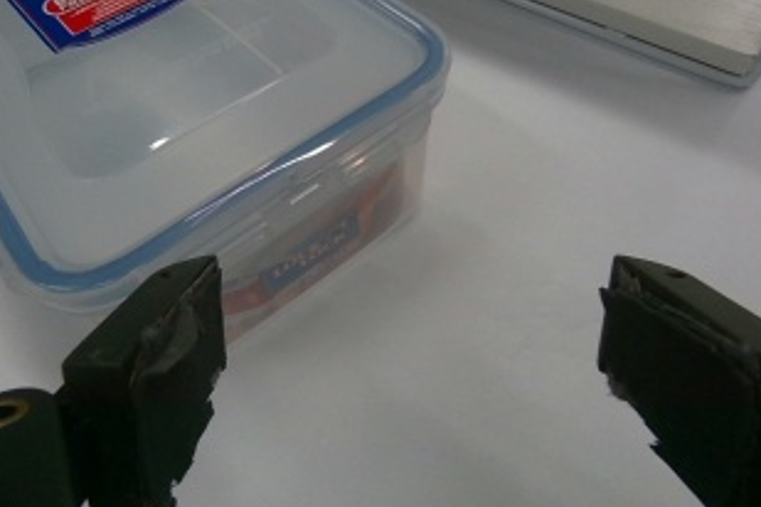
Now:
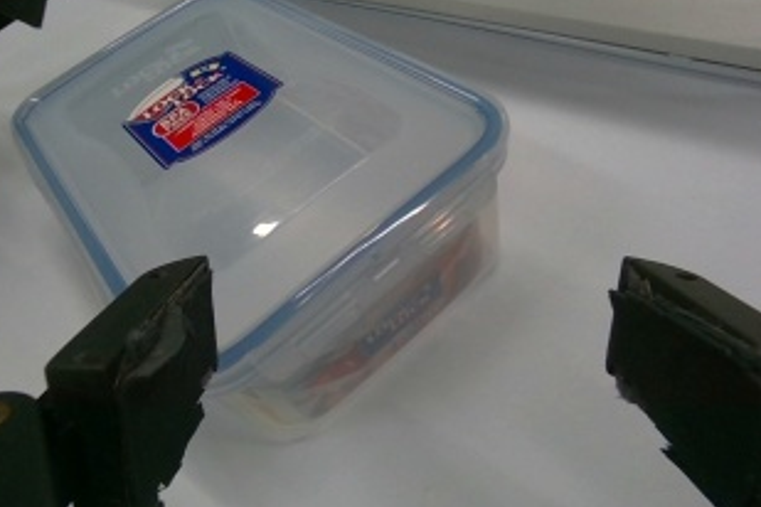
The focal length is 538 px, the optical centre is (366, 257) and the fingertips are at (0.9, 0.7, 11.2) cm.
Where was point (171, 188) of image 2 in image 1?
[58, 75]
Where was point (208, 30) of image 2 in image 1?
out of view
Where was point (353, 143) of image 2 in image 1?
[268, 61]
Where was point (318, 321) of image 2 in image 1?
[220, 243]
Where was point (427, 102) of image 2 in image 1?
[365, 18]
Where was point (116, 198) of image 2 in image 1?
out of view
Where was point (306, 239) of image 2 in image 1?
[214, 151]
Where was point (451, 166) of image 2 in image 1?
[385, 92]
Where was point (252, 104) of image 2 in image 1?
out of view
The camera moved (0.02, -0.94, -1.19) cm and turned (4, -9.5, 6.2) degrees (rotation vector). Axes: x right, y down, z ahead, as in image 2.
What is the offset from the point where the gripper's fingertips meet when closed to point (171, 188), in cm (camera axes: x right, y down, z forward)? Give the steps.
Same point in image 1: (58, 75)
Lens distortion: small
Corrected for the turn = (58, 75) rotated by (-4, 9.5, -6.2) degrees = (157, 154)
Shift in y = 154 - 188 = -34 px
Pixels from centre = 154 - 257 = -103 px
Depth = (focal length · move down - pixels from centre · move ahead) / shift = (538 · (-0.94) - (-103) · (-1.19)) / (-34) = (-505.72 - 122.57) / (-34) = -628.29 / (-34) = 18.5 cm
Right of the camera = (x - centre x) · depth / focal length = (171 - 366) · 18.5 / 538 = -6.7 cm
Down from the camera = (y - centre y) · depth / focal length = (188 - 257) · 18.5 / 538 = -2.4 cm
From the fingertips = (right, down, depth) - fingertips = (-6.7, -2.4, 18.5) - (0.9, 0.7, 11.2) = (-7.6, -3.1, 7.3) cm
If I closed now, would that point be between the fingertips? no
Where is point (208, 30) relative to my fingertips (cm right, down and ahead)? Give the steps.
Same point in image 1: out of view, so can't triangulate
Depth ≈ 22.9 cm
Right of the camera ≈ -6.8 cm
Down from the camera ≈ -9.8 cm
From the fingertips = (right, down, depth) - fingertips = (-6.8, -9.8, 22.9) - (0.9, 0.7, 11.2) = (-7.7, -10.5, 11.7) cm
If I closed now, would that point be between the fingertips? no
